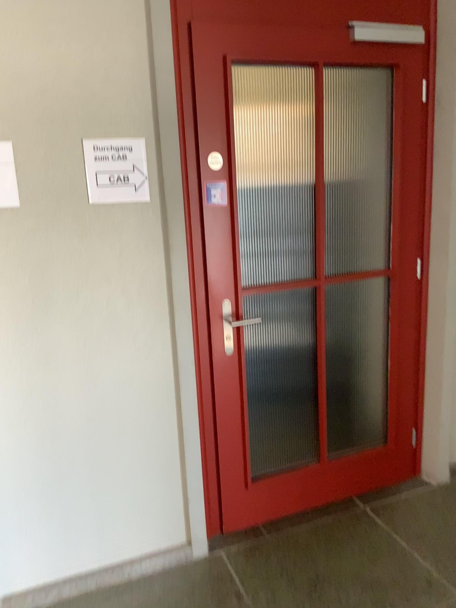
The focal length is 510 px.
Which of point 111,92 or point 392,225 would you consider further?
point 392,225

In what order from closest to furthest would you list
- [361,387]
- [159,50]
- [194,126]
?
1. [159,50]
2. [194,126]
3. [361,387]

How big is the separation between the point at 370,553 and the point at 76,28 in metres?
2.27

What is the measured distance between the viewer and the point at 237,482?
226 cm

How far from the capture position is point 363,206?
2.54m

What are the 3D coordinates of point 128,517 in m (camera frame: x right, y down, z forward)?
(-0.40, 0.89, 2.05)

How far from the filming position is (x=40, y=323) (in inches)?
70.0

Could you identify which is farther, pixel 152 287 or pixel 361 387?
pixel 361 387

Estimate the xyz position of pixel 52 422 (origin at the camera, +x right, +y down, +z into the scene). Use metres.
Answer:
(-0.64, 0.46, 1.86)

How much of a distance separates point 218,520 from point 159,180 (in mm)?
1504

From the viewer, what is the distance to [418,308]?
2.44 meters

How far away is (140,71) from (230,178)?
19.6 inches

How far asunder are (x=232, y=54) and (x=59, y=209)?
87 cm

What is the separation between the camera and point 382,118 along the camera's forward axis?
7.46ft

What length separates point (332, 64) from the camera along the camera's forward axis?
205cm

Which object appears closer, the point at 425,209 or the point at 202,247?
the point at 202,247

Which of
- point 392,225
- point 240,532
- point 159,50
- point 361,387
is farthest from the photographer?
point 361,387

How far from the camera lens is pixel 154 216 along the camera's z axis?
1.84m

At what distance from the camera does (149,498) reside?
2068mm

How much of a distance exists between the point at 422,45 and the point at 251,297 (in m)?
1.29

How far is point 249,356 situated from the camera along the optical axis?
217cm

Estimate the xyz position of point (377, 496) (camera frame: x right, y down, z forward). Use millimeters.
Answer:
(739, 977, 2480)

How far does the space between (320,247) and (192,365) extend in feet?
2.48
